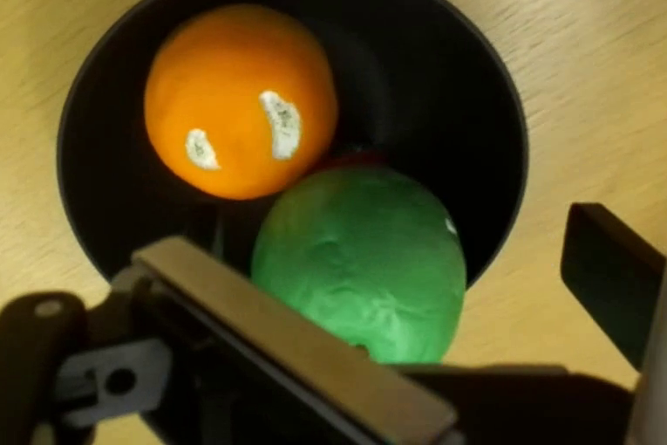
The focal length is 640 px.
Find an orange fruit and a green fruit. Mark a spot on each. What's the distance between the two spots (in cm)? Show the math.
Orange fruit: at (241, 105), depth ~ 21.3 cm
Green fruit: at (368, 253), depth ~ 20.2 cm
Difference in the image plane ~ 6.2 cm
Depth difference = 21.3 - 20.2 = 1.1 cm
Straight-line distance = sqrt(difference in the image plane**2 + depth difference**2) = sqrt(6.2**2 + 1.1**2) = 6.3 cm
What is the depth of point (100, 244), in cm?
26.1
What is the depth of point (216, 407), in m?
0.095
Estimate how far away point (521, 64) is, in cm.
28.3
